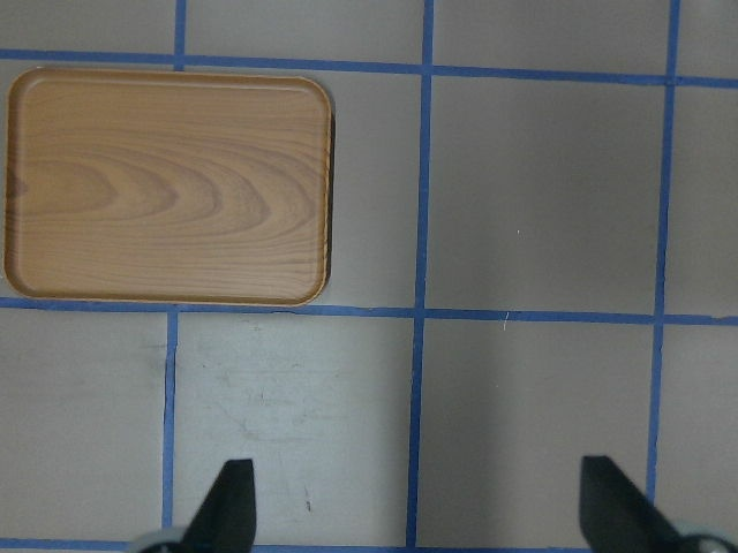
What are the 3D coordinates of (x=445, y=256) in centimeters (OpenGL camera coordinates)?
(7.1, 1.9, -53.3)

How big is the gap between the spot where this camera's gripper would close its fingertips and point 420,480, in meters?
0.405

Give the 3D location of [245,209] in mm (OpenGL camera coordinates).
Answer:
(-127, 66, -526)

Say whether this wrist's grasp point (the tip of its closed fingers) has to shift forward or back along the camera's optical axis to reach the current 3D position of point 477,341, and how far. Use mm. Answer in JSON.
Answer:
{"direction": "forward", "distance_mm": 374}

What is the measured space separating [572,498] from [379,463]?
199 millimetres

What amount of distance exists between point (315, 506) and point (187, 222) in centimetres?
30.9

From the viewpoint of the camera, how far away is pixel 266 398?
530mm

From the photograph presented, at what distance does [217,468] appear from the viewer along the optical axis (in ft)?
1.740

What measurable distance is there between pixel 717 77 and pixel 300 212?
17.43 inches

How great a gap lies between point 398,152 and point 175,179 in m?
0.220

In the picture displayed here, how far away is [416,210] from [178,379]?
29.0cm

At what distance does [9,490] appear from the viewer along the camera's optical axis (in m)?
0.525

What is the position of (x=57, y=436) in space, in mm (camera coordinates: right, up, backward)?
(-313, -159, -525)

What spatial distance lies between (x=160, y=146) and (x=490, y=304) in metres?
0.361

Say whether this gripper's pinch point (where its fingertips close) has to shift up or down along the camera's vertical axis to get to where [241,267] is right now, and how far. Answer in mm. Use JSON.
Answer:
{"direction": "up", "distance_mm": 66}

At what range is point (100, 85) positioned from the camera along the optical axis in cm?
52.0

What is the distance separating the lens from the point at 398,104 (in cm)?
52.9

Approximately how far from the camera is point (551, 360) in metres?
0.537

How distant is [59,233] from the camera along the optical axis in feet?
1.709

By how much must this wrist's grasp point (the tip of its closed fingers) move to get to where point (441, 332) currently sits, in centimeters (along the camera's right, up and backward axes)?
(5.5, 0.1, -37.3)

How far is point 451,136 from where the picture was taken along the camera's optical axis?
1.742 feet

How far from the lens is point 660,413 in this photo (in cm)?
54.1
